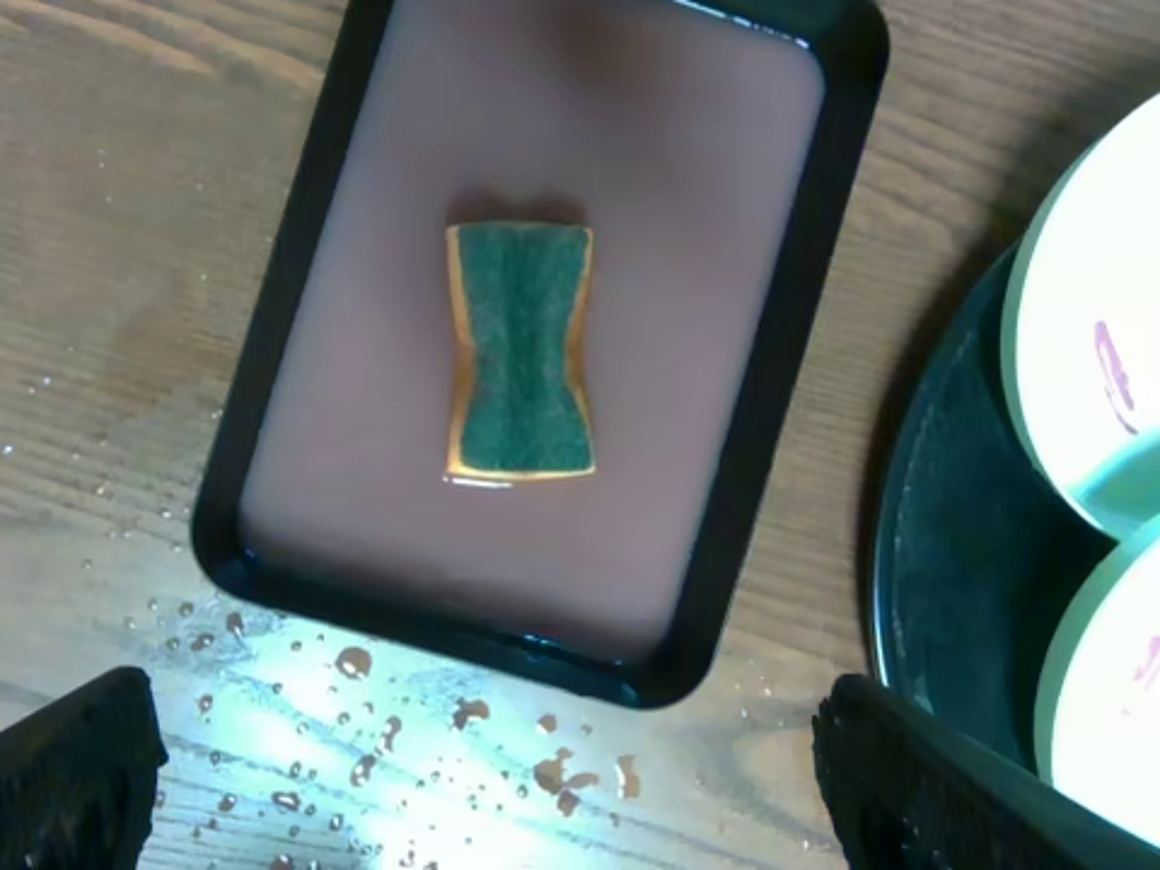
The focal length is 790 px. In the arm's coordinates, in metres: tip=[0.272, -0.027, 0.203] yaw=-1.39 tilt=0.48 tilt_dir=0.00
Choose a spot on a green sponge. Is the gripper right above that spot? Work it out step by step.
Green sponge: at (520, 351)
Spot straight below the gripper: (437, 530)
Error right in the image: about 0.028 m
Error up in the image: about 0.066 m
Image right, in the arm's axes = (cos(yaw), sin(yaw)) = (cos(-1.39), sin(-1.39)) = (0.180, -0.984)
Image up, in the arm's axes = (-sin(yaw), cos(yaw)) = (0.984, 0.180)
Move = error right * image right + error up * image up = 0.028 * (0.180, -0.984) + 0.066 * (0.984, 0.180) = (0.070, -0.016) m
Target = tip + move = (0.272, -0.027) + (0.070, -0.016) = (0.342, -0.043) m
Distance to move = sqrt(0.070^2 + (-0.016)^2) = 0.072 m
Lined up (within 0.02 m)? 0.072 >= 0.02, so no
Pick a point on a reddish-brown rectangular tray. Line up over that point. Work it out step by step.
Reddish-brown rectangular tray: at (726, 484)
Spot straight below the gripper: (437, 530)
Error right in the image: about 0.114 m
Error up in the image: about 0.018 m
Image right, in the arm's axes = (cos(yaw), sin(yaw)) = (cos(-1.39), sin(-1.39)) = (0.180, -0.984)
Image up, in the arm's axes = (-sin(yaw), cos(yaw)) = (0.984, 0.180)
Move = error right * image right + error up * image up = 0.114 * (0.180, -0.984) + 0.018 * (0.984, 0.180) = (0.038, -0.109) m
Target = tip + move = (0.272, -0.027) + (0.038, -0.109) = (0.310, -0.136) m
Distance to move = sqrt(0.038^2 + (-0.109)^2) = 0.115 m
Already lined up (within 0.02 m)? 0.115 >= 0.02, so no
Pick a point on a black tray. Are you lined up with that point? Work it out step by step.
Black tray: at (943, 557)
Spot straight below the gripper: (437, 530)
Error right in the image: about 0.205 m
Error up in the image: about -0.012 m
Image right, in the arm's axes = (cos(yaw), sin(yaw)) = (cos(-1.39), sin(-1.39)) = (0.180, -0.984)
Image up, in the arm's axes = (-sin(yaw), cos(yaw)) = (0.984, 0.180)
Move = error right * image right + error up * image up = 0.205 * (0.180, -0.984) + (-0.012) * (0.984, 0.180) = (0.025, -0.204) m
Target = tip + move = (0.272, -0.027) + (0.025, -0.204) = (0.297, -0.231) m
Distance to move = sqrt(0.025^2 + (-0.204)^2) = 0.206 m
Lined up (within 0.02 m)? 0.206 >= 0.02, so no
